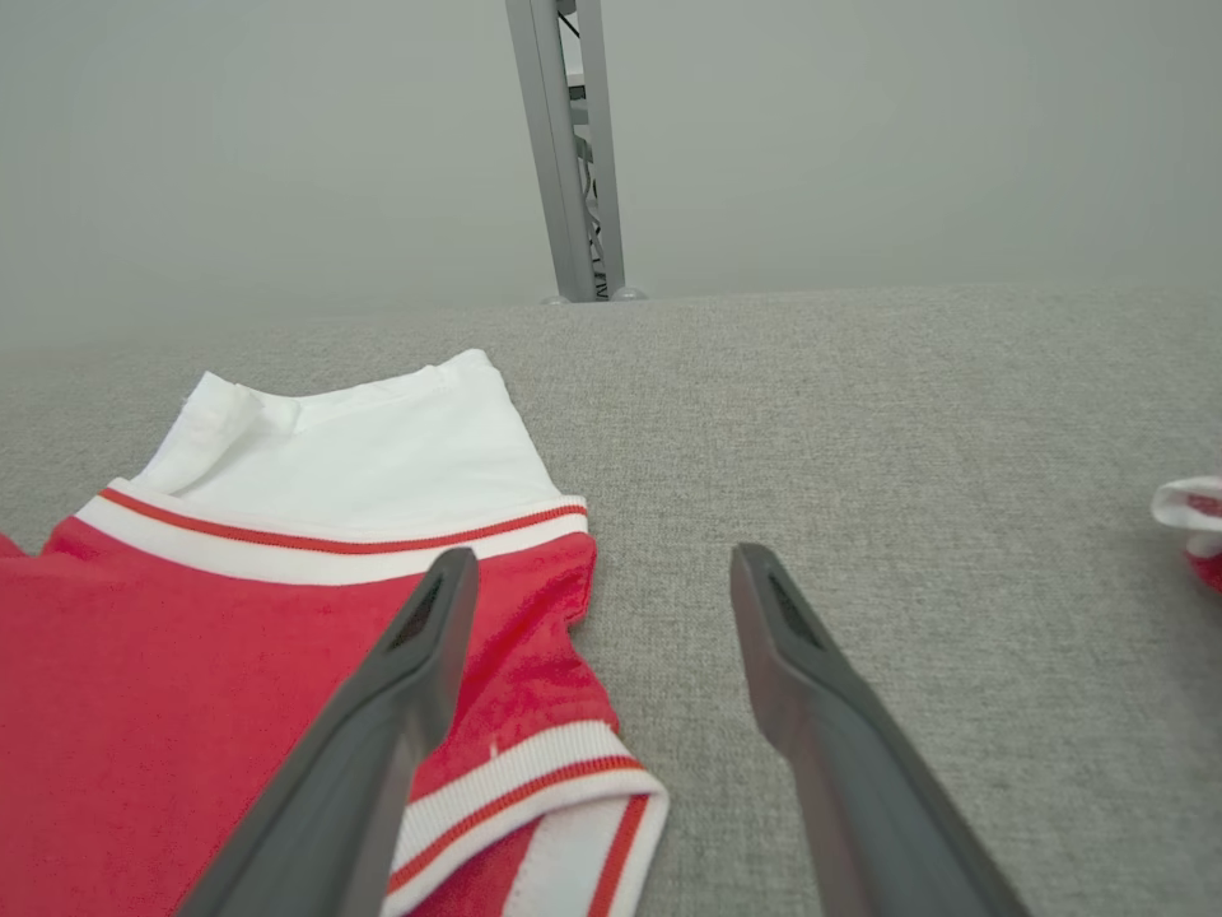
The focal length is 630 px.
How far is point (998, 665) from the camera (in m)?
0.138
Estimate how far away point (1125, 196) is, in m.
0.469
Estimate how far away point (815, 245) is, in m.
0.543
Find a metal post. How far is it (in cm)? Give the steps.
Location: (569, 153)
Edges: (534, 153), (611, 144)
Span in the image = sqrt((611 - 534)^2 + (153 - 144)^2) = 78 px
True span: about 6.5 cm
Depth = focal length * true span / span in the image = 630 * 6.5 / 78 = 52.5 cm
